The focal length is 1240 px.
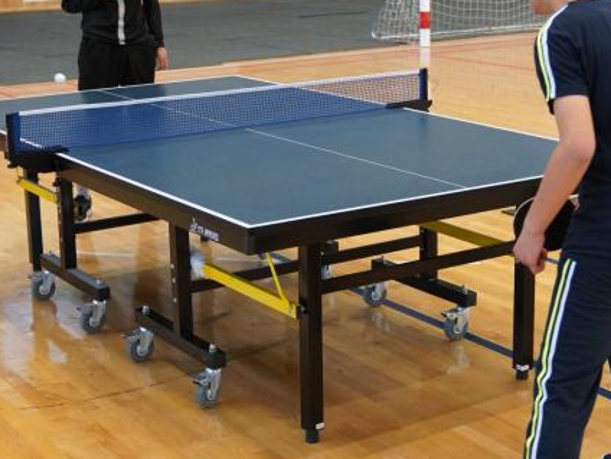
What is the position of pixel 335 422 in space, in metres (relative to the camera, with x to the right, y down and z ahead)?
(0.10, 0.65, 4.18)

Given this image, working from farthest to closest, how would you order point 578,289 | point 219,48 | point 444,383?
point 219,48
point 444,383
point 578,289

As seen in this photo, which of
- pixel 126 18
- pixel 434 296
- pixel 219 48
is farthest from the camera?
pixel 219 48

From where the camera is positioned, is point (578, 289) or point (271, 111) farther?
point (271, 111)

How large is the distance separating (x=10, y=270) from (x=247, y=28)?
32.8 feet

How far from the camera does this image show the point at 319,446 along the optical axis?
3993 mm

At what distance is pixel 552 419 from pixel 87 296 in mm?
3056

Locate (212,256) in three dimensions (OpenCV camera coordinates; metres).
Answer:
(-0.45, 0.13, 6.09)

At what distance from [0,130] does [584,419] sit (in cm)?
296

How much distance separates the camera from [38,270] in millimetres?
5628

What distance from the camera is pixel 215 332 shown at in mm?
5096

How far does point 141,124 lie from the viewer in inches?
205

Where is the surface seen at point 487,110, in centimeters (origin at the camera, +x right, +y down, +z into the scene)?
(144, -94, 968)

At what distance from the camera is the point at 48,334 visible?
16.7 feet

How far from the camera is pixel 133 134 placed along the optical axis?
197 inches

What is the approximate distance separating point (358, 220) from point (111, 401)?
47.9 inches

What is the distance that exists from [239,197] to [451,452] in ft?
3.46

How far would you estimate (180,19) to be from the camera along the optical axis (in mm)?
16566

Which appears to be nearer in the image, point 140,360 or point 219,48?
point 140,360

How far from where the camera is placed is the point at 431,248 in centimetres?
530

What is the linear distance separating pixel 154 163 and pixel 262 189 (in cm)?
61

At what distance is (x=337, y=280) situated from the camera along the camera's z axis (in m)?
4.10

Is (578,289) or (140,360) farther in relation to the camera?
(140,360)
